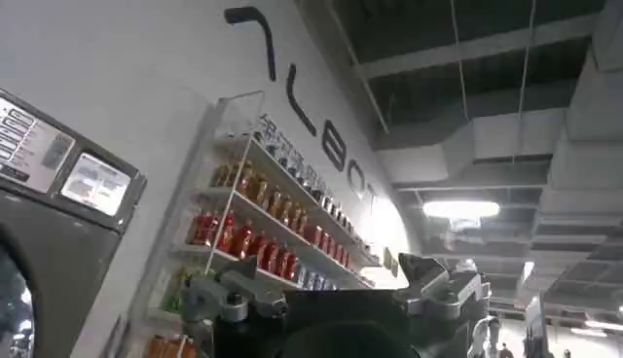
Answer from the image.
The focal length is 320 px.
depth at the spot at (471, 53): 3.6 m
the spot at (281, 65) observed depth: 2.8 m
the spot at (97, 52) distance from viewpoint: 1.5 m
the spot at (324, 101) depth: 3.5 m
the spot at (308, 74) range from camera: 3.2 m
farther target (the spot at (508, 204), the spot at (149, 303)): the spot at (508, 204)
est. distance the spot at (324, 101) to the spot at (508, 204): 4.2 m
